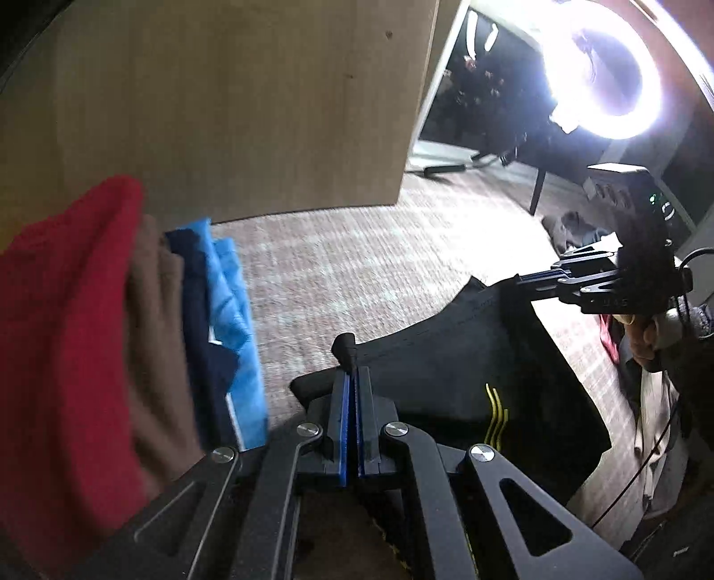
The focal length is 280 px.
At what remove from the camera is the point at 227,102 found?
0.157 metres

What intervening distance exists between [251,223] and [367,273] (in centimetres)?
12.7

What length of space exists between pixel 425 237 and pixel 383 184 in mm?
77

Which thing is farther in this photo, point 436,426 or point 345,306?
point 345,306

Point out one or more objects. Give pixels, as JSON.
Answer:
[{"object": "bright ring light", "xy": [602, 75]}, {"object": "black garment", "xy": [454, 357]}]

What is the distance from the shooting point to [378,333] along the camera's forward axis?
22.1 centimetres

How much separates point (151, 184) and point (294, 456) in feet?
0.780

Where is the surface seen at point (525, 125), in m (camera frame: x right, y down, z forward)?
(0.319, -0.327, 0.359)

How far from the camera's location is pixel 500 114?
0.388 m

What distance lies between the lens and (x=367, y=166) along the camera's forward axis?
256 mm

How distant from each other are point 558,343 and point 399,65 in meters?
0.345

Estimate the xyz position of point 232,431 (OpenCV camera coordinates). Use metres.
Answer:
(-0.060, 0.065, 0.116)

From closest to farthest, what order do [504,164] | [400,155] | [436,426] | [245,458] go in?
[245,458]
[436,426]
[400,155]
[504,164]

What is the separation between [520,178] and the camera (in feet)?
1.684

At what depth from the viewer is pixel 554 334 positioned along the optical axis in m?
0.268

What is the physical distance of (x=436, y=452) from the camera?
0.062m

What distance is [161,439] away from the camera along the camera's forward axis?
0.065m

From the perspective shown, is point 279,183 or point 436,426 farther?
point 279,183
